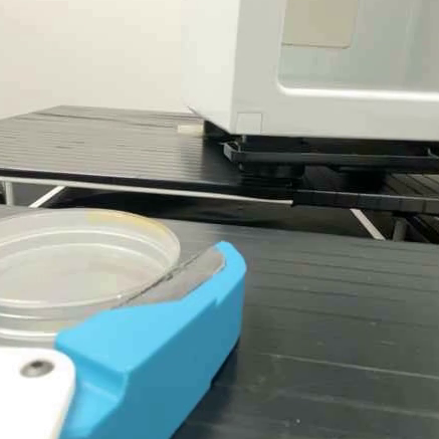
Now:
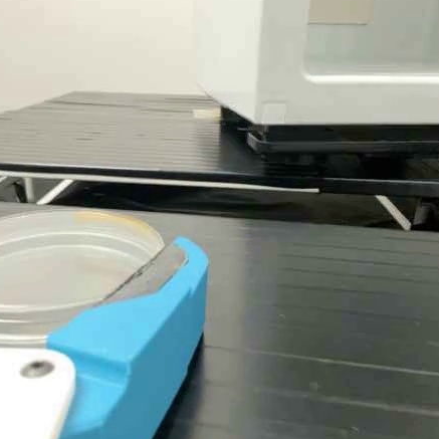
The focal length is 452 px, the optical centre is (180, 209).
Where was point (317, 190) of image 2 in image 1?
[291, 202]
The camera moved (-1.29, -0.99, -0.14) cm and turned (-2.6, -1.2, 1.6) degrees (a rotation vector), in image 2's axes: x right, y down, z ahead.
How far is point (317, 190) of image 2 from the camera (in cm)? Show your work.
In image 1: (291, 202)
Lens distortion: small
With the camera's turn undone = (291, 202) rotated by (2.6, 1.2, -1.6) degrees = (301, 178)
Disparity in x = 301 - 317 = -16 px
Pixels from centre = 301 - 180 = 121 px
Depth = (focal length × move right - pixels from centre × move ahead) / disparity = (452 × (-1.29) - 121 × (-0.14)) / (-16) = (-583.08 - (-16.94)) / (-16) = -566.14 / (-16) = 35.4 cm
